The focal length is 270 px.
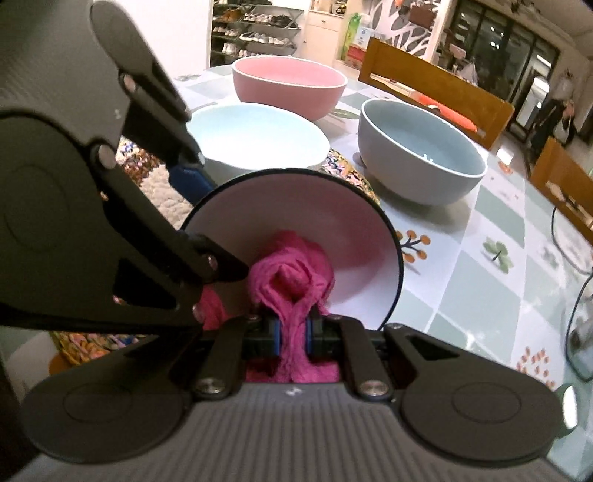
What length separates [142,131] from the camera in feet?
0.310

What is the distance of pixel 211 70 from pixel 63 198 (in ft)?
1.974

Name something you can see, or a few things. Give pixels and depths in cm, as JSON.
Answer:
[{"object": "bunched magenta cloth", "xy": [292, 270], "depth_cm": 11.2}, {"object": "white bowl", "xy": [352, 237], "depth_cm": 12.2}]

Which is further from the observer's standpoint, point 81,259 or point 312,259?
point 312,259

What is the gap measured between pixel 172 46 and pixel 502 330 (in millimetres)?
1770

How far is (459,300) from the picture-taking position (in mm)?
213

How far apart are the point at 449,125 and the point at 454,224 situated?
0.129 m

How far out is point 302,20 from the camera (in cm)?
198.8

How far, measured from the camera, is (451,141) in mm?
292

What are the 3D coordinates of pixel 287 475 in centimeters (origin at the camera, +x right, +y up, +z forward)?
(0.0, -3.6, 3.1)

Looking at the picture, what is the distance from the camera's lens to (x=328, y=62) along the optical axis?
7.081ft

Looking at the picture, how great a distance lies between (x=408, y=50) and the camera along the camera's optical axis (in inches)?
73.93

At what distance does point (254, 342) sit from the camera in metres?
0.093

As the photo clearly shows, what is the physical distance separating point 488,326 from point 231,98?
1.522 feet

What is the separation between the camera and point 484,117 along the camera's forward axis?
1.644 ft

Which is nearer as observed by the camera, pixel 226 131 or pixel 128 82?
pixel 128 82

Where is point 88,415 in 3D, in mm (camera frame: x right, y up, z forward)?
(-41, -35, 36)

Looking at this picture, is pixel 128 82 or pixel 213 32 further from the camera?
pixel 213 32
